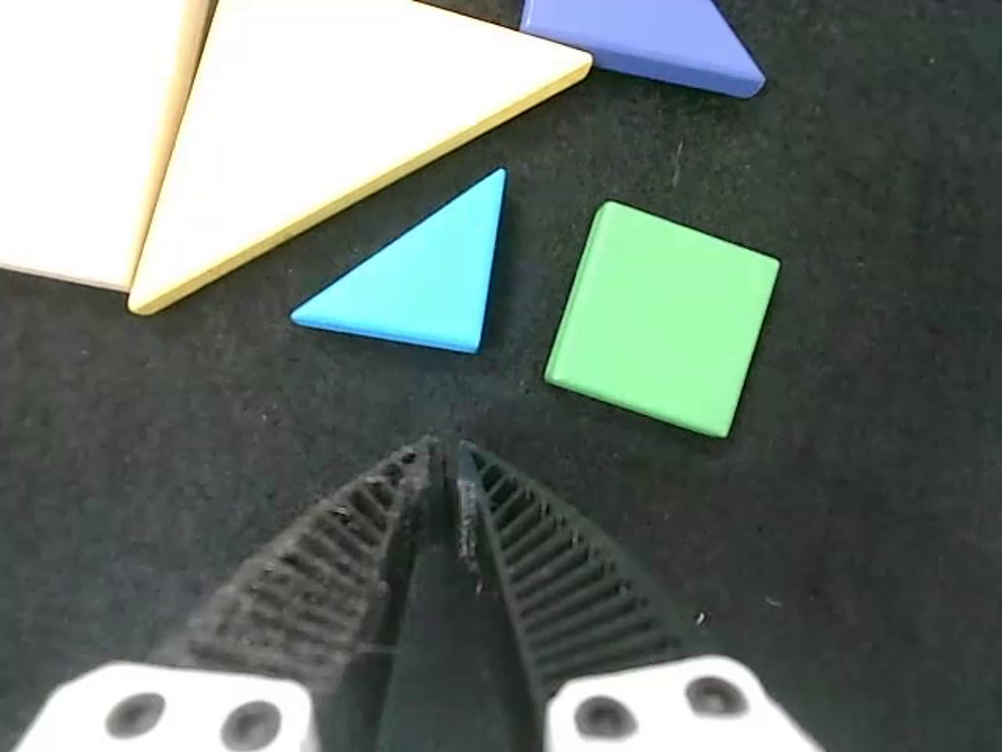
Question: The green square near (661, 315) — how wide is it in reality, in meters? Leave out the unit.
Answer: 0.035

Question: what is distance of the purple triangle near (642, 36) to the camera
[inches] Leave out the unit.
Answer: 5.3

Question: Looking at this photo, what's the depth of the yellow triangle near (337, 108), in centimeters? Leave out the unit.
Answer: 13.2

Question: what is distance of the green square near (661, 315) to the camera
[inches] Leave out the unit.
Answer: 5.1

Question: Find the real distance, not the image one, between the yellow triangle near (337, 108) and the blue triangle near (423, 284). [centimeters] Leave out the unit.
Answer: 3.7

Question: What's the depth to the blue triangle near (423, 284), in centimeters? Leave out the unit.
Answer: 12.8

